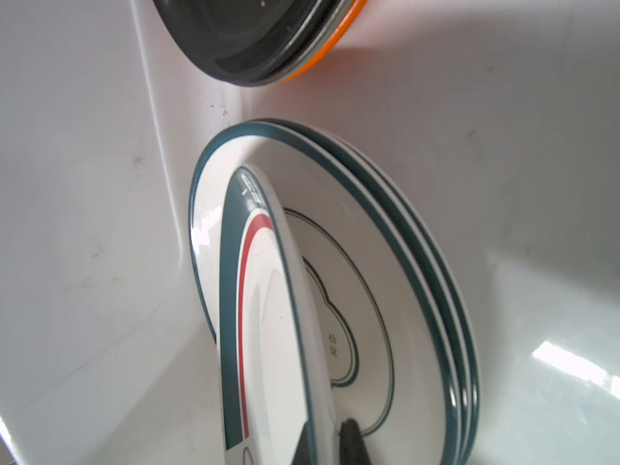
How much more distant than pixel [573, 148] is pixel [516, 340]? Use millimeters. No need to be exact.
23
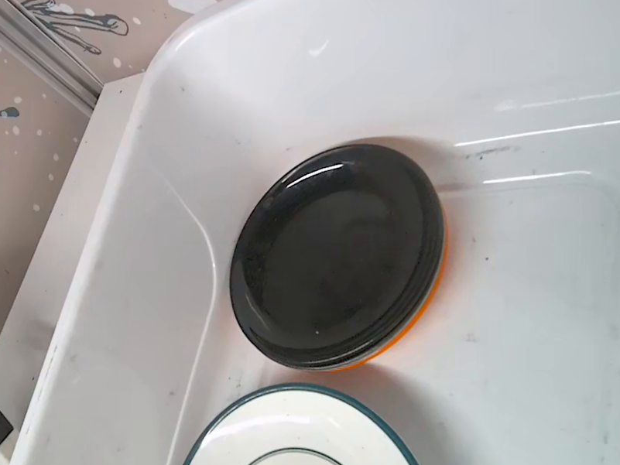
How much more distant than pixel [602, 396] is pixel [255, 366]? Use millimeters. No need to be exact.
104
